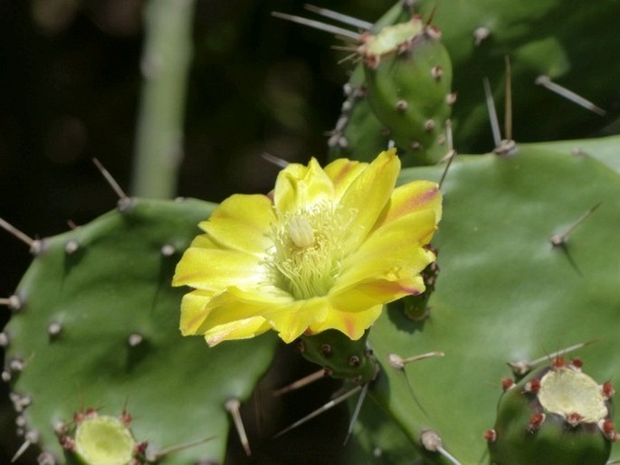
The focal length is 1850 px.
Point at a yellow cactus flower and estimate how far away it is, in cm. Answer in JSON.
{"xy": [309, 252], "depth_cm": 47.7}
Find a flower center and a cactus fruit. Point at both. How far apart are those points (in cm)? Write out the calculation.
Flower center: pixel (308, 251), depth: about 47.7 cm
Cactus fruit: pixel (410, 87), depth: about 54.6 cm
Gap across the image: about 5.6 cm
Depth gap = 54.6 - 47.7 = 6.9 cm
Total distance = sqrt(gap across the image^2 + depth gap^2) = sqrt(5.6^2 + 6.9^2) = 8.9 cm
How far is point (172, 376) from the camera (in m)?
0.566
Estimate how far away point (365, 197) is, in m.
0.477
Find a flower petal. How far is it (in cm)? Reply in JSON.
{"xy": [391, 249], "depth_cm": 45.6}
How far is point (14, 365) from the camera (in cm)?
56.8
